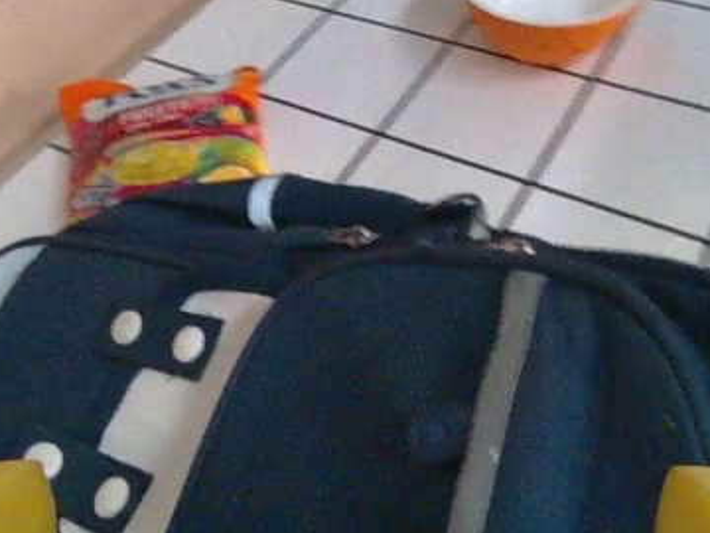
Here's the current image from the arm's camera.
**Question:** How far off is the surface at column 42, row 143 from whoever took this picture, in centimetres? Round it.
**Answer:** 52 centimetres.

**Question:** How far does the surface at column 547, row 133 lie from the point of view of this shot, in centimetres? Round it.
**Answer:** 47 centimetres.

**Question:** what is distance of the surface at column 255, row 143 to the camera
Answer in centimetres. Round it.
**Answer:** 46 centimetres.

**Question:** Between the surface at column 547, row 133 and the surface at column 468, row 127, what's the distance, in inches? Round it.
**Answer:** 2 inches.

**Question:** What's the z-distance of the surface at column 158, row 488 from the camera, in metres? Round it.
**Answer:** 0.27 metres.

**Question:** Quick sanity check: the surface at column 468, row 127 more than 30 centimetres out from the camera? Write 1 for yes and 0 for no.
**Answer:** 1

